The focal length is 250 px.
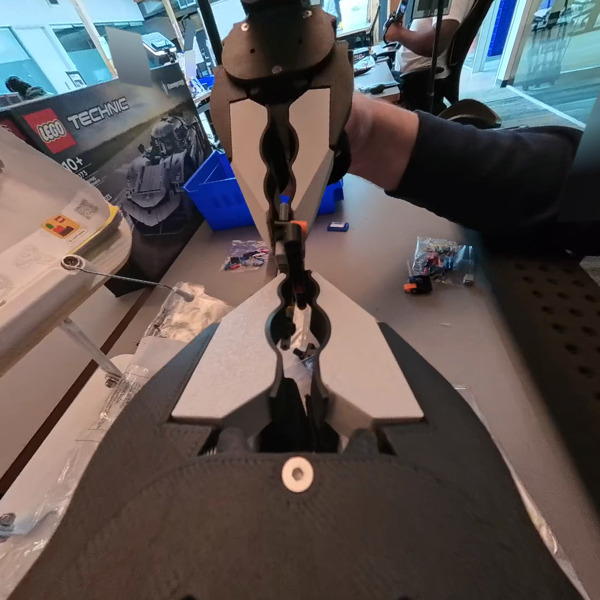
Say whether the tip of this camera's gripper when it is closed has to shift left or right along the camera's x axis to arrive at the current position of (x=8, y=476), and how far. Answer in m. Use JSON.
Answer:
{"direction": "left", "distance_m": 0.308}

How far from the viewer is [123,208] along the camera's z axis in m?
0.40

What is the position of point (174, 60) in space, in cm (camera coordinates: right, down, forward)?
(-111.0, -211.8, 222.6)

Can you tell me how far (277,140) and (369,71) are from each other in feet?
7.38

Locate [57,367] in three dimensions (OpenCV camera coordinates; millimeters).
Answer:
(-346, 97, 359)

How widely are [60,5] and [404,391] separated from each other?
7.64m

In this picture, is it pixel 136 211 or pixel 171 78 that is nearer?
pixel 136 211

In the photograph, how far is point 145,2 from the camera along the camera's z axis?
4.68 m

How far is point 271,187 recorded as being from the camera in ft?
0.52

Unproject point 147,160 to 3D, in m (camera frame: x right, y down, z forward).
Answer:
(-0.265, -0.243, 0.438)

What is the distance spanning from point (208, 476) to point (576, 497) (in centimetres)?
26.6

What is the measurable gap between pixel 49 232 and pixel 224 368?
0.20m

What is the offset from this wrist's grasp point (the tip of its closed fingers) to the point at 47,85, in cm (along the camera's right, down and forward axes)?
(-381.6, -322.0, 365.0)

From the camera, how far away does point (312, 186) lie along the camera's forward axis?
146mm

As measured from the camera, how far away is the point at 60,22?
13.785ft

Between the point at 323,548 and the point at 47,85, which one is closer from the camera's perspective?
the point at 323,548

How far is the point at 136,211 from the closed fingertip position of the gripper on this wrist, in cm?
40.3

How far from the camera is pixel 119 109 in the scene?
387 mm

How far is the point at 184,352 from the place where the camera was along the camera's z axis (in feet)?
0.27

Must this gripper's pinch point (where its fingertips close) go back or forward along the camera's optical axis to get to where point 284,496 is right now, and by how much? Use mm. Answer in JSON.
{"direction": "back", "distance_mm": 105}

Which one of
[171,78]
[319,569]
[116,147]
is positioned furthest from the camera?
[171,78]

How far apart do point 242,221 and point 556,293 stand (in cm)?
48.8

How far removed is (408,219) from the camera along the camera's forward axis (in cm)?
43.6

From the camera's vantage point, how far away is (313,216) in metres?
0.15

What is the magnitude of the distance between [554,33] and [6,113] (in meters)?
4.98

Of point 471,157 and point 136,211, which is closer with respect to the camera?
point 471,157

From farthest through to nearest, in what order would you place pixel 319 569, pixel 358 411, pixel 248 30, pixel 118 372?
pixel 118 372 → pixel 248 30 → pixel 358 411 → pixel 319 569
